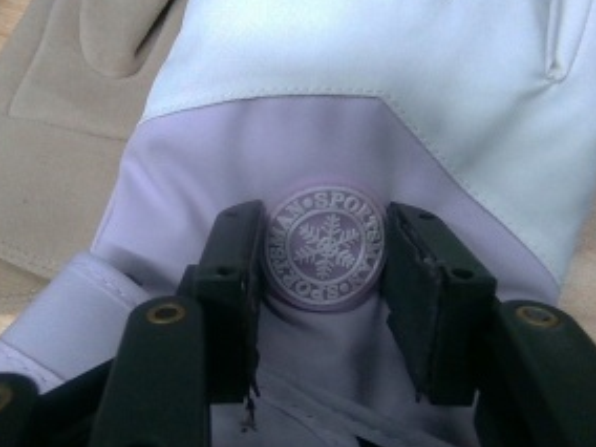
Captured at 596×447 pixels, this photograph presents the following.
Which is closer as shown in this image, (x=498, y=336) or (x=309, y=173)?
(x=498, y=336)

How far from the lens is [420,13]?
10.9 centimetres

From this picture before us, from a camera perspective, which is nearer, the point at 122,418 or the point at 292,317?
the point at 122,418

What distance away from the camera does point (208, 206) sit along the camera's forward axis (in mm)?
94

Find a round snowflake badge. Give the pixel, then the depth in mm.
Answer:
[324, 246], 91 mm

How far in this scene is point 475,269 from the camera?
72mm

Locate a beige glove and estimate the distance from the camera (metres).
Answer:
(43, 105), 0.145 metres

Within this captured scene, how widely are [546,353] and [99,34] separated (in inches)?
6.46

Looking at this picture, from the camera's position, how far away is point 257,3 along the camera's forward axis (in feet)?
0.359

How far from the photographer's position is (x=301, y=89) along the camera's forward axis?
0.106 meters

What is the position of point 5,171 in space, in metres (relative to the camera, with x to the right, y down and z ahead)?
(-0.086, -0.015, 0.130)

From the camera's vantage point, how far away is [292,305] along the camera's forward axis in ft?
0.295

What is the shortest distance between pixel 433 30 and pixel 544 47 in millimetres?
27

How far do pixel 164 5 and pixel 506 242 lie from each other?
131mm

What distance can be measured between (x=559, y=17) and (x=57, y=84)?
0.492 ft

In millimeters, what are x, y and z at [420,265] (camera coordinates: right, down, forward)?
(20, 7, 77)

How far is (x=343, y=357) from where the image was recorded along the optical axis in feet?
0.295

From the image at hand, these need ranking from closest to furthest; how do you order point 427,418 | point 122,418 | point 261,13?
point 122,418 → point 427,418 → point 261,13

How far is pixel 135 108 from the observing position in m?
0.141
